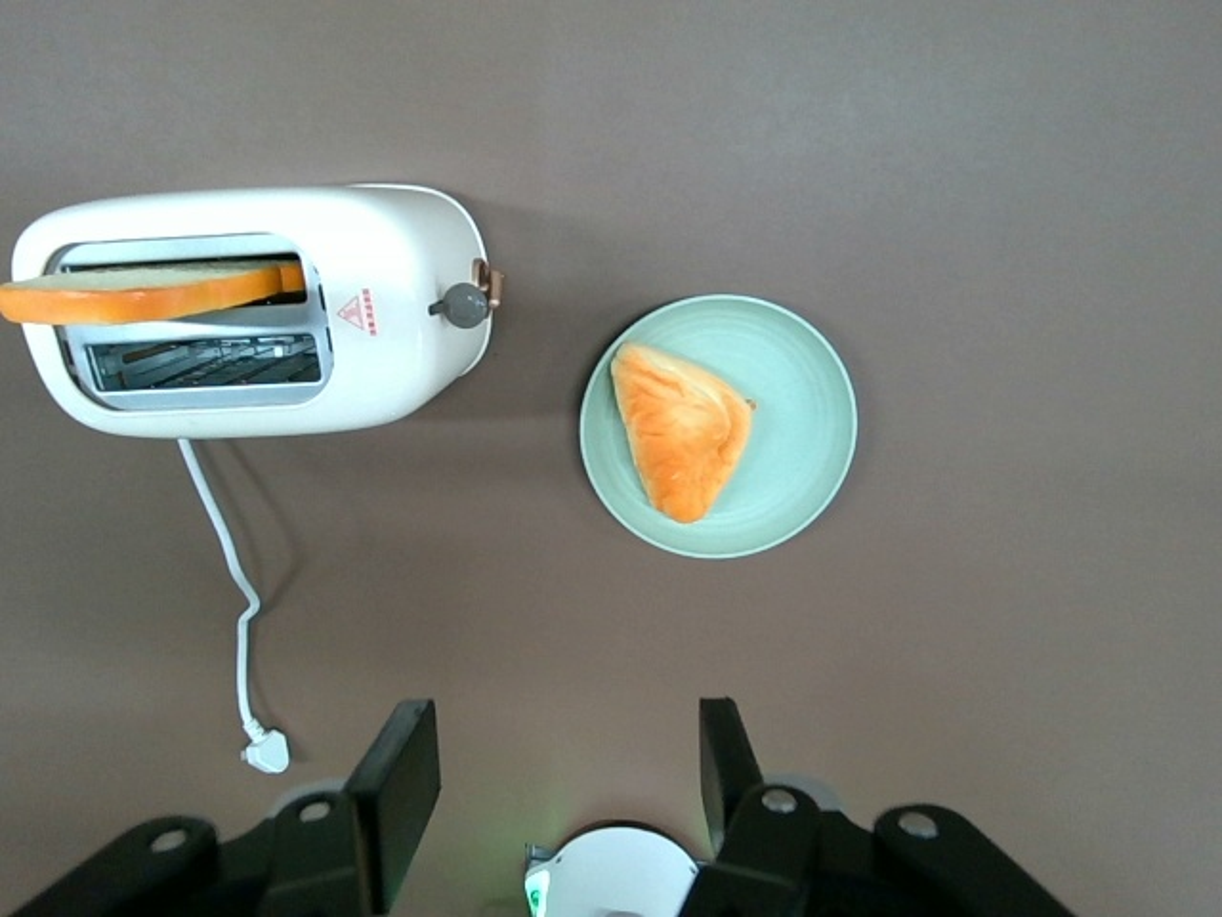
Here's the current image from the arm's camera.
distance from camera to the plate, in cm? I'd say 55.7cm.
distance from camera to the button, in cm? Approximately 39.6cm.
Grasp planning: width of the plate, in cm? Around 20.3cm across.
What's the depth to the toaster, in cm? Looks like 39.0cm.
